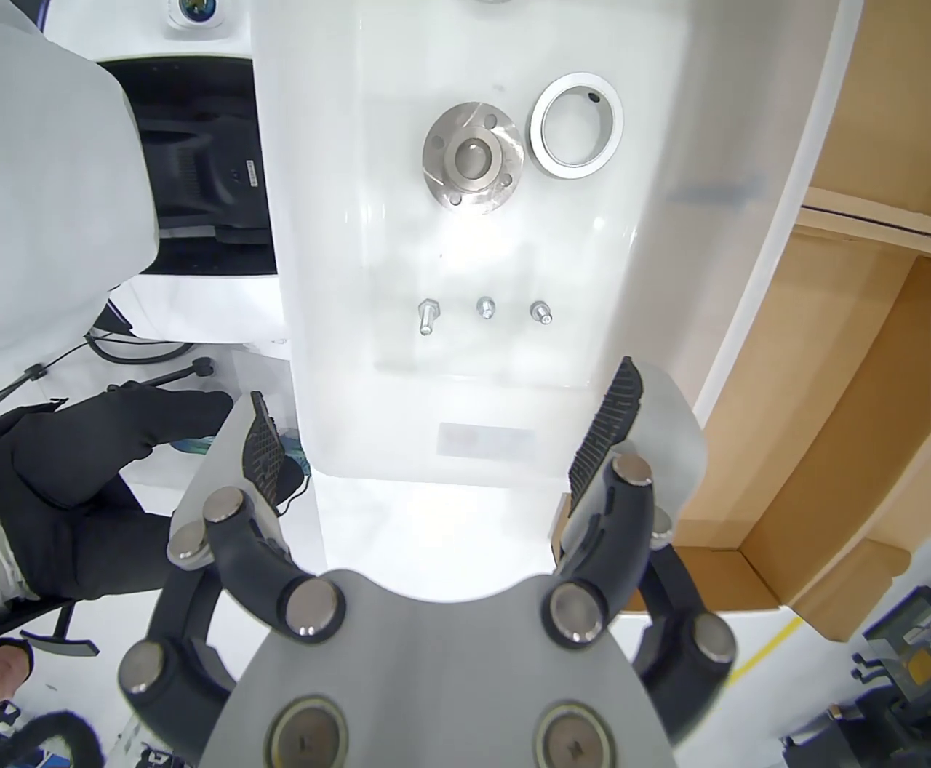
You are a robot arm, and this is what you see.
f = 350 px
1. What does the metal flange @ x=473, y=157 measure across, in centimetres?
The metal flange @ x=473, y=157 measures 6 centimetres across.
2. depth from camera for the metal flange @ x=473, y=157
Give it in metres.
From the lens, the metal flange @ x=473, y=157 is about 0.18 metres away.
